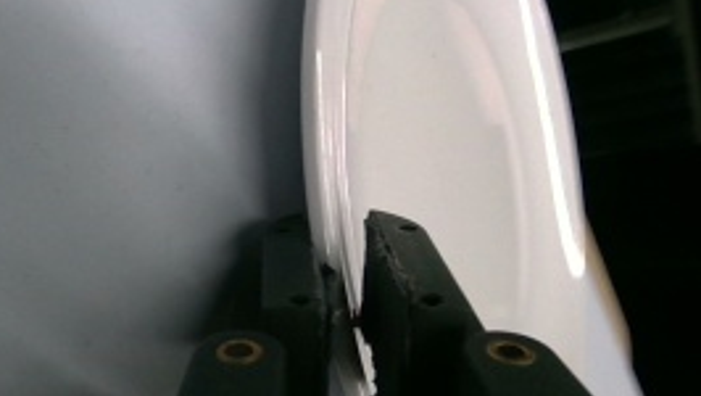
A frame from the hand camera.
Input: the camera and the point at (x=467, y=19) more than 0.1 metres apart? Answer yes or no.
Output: yes
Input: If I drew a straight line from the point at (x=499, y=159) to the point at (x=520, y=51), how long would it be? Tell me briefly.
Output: That's roughly 0.046 metres.
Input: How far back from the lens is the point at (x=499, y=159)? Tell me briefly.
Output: That's 0.234 metres.
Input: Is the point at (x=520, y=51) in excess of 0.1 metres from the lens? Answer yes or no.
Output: yes
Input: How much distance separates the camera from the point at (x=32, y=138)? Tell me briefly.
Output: Roughly 0.074 metres.
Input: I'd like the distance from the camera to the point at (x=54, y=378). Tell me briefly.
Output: Estimated at 0.073 metres.
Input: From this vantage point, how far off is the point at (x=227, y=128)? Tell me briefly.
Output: The depth is 0.108 metres.
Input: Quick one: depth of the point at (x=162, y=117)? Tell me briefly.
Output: It's about 0.094 metres away.
